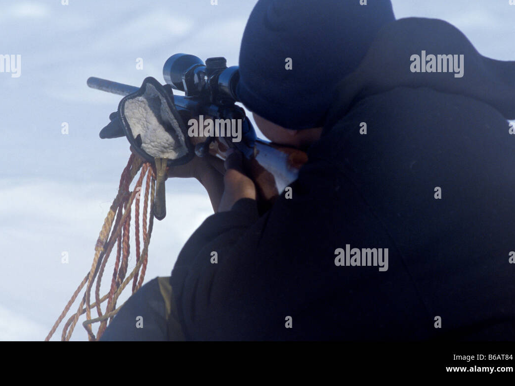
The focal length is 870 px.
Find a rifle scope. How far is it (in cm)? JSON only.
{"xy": [202, 78], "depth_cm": 158.0}
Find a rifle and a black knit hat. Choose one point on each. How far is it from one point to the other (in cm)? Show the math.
Rifle: at (191, 106), depth ≈ 157.0 cm
Black knit hat: at (308, 39), depth ≈ 124.6 cm
Gap across the image ≈ 19.3 cm
Depth gap = 157.0 − 124.6 = 32.4 cm
Straight-line distance = √(gap across the image² + depth gap²) = √(19.3² + 32.4²) = 37.7 cm
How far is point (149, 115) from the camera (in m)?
1.518
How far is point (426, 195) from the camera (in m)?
1.083
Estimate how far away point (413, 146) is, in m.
1.096
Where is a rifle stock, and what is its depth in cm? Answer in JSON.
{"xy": [273, 168], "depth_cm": 134.6}
